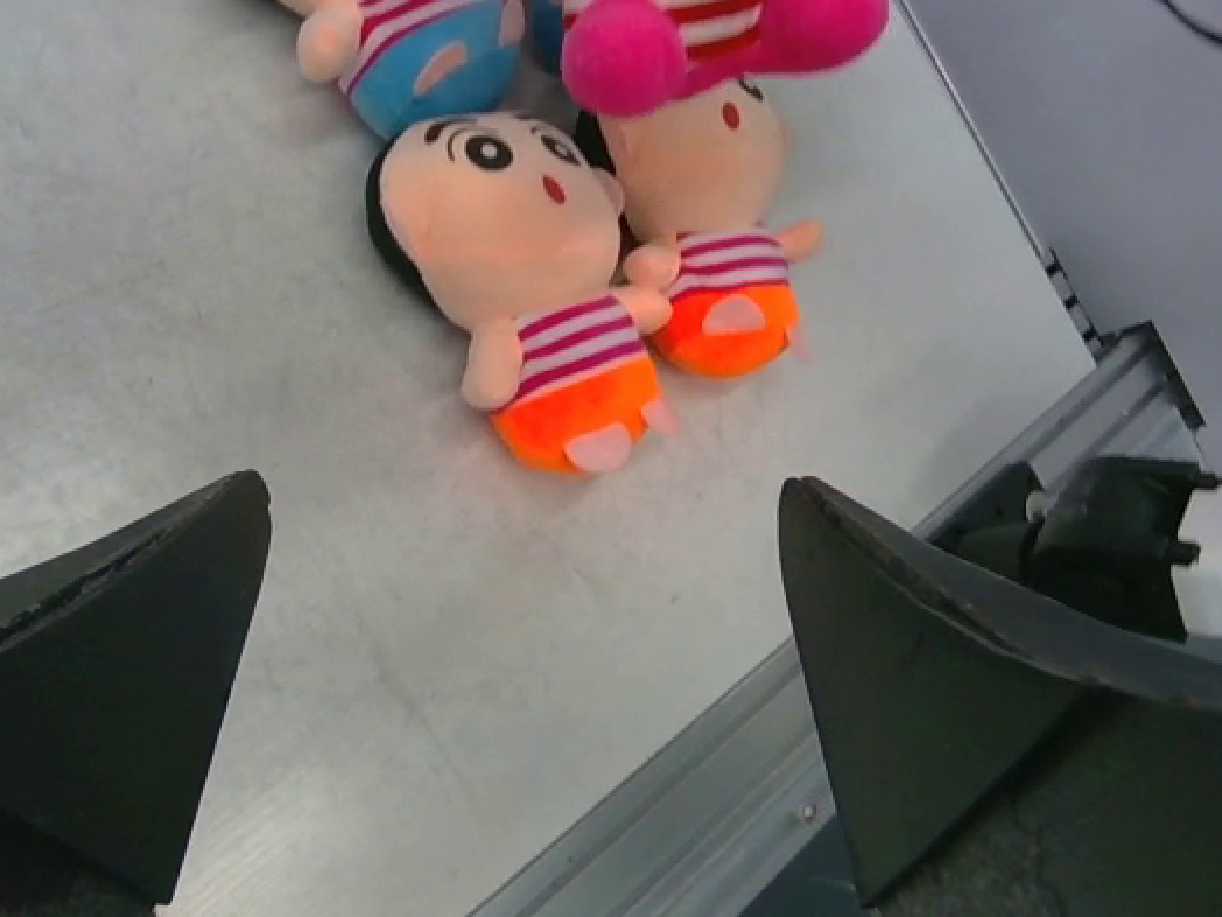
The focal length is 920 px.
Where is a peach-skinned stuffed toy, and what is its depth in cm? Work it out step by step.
Location: (493, 215)
Opposite edges: (439, 119), (632, 446)
Apparent size = √((632 − 439)² + (446 − 119)²) = 380 px
Actual size ≈ 16.5 cm
Distance from the camera = focal length × actual size / apparent size = 920 × 16.5 / 380 = 39.9 cm
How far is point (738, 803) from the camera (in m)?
0.47
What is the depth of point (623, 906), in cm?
42.6
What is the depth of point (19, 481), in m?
0.36
